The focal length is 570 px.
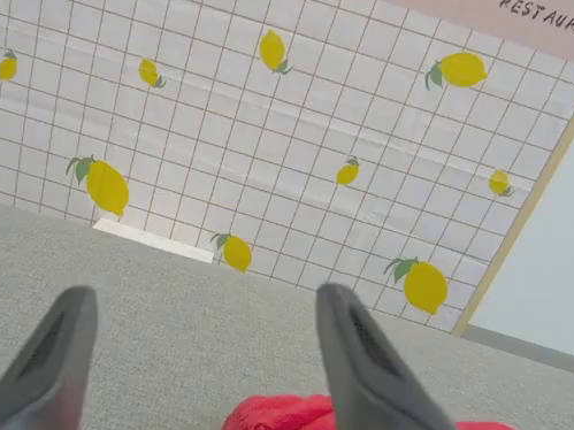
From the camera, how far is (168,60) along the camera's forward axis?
0.925 m

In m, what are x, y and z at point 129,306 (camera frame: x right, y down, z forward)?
(-0.110, 0.063, 0.384)

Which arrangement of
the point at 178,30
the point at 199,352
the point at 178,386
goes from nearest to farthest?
the point at 178,386
the point at 199,352
the point at 178,30

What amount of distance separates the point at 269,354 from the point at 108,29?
0.707 meters

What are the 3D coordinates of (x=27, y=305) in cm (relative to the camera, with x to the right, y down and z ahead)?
(-16.9, 5.8, 34.5)

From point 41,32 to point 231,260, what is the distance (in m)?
0.506

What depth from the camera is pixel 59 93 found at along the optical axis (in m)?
0.936

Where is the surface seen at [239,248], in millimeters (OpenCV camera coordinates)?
(-88, 61, 1044)

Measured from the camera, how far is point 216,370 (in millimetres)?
348

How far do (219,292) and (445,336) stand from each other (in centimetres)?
21.3

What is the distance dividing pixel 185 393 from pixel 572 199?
1074 mm

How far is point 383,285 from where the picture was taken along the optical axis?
1068mm

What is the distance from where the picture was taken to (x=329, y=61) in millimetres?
935

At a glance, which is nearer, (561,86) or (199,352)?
(199,352)

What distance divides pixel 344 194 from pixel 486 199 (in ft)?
0.748

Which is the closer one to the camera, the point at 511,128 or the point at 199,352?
the point at 199,352

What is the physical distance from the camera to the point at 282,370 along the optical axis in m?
0.373

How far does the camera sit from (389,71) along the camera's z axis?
0.943 m

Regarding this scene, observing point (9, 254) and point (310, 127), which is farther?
point (310, 127)

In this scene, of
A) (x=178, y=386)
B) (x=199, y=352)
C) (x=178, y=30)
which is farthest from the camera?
(x=178, y=30)

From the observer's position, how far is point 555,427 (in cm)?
43.0

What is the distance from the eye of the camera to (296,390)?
35.8 cm

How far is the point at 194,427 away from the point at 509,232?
33.53 inches
